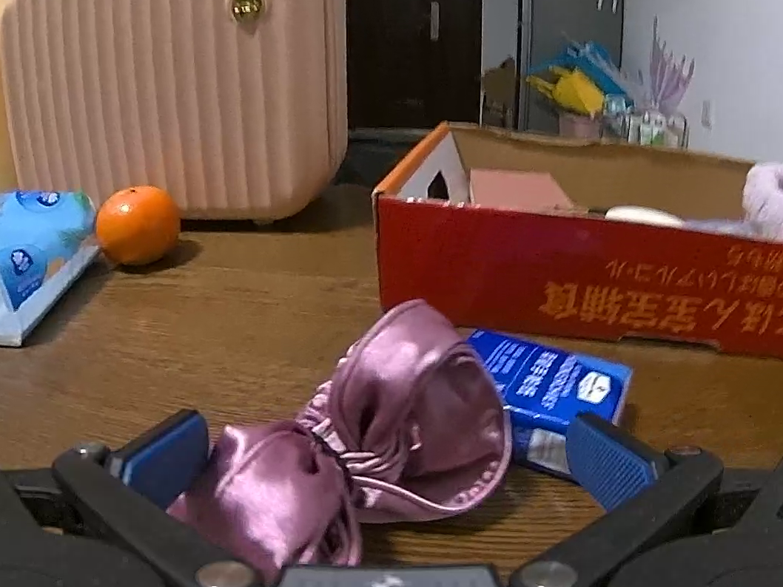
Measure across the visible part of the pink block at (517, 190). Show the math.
True size ≈ 7.5 cm
Edges: (470, 188), (565, 193)
Size in pixels = sqrt((565 - 470)^2 + (193 - 188)^2) = 95 px
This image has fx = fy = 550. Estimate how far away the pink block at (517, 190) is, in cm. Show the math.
Depth = focal length * true size / size in pixels = 550 * 7.5 / 95 = 43.4 cm
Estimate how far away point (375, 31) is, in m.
4.30
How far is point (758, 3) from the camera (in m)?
1.12
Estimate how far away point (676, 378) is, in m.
0.24
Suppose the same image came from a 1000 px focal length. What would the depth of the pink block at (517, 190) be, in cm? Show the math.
Depth = focal length * true size / size in pixels = 1000 * 7.5 / 95 = 78.9 cm
